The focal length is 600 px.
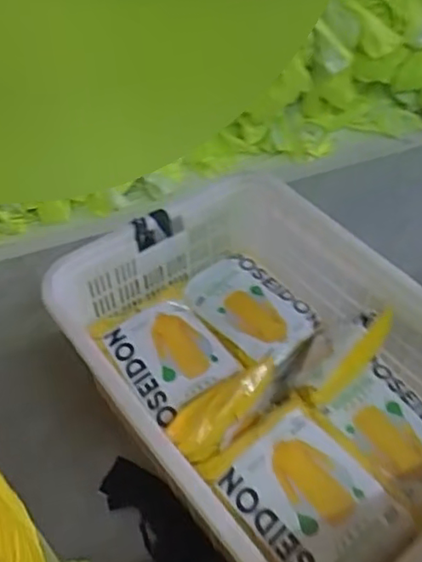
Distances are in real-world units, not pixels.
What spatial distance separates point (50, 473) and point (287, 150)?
4.109 ft

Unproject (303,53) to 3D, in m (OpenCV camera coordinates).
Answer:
(0.295, -0.727, 1.895)

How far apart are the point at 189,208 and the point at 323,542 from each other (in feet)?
2.309

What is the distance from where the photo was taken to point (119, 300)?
51.31 inches

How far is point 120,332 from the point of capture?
47.99 inches

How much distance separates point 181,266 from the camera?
1.365m

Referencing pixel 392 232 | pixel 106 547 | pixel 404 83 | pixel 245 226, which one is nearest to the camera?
pixel 106 547

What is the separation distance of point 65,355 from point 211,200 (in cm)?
52.0

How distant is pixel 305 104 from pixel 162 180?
1.808 feet

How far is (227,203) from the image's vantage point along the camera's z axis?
1.298 meters

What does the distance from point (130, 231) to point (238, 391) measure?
39.8 cm

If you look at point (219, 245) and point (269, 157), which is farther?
point (269, 157)

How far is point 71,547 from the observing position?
47.89 inches

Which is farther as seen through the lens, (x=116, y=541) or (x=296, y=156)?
(x=296, y=156)

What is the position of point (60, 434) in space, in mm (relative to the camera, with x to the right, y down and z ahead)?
(-343, 352, 1372)

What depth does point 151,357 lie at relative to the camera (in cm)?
119.5

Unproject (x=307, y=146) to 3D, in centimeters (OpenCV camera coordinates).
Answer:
(32.7, -45.6, 201.7)

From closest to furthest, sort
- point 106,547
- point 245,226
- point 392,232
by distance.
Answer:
1. point 106,547
2. point 245,226
3. point 392,232

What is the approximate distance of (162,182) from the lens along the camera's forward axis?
74.54 inches

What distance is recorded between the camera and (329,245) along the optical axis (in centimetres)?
131.4

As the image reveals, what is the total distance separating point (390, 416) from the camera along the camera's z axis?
3.735 feet

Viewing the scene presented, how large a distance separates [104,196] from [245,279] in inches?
23.11
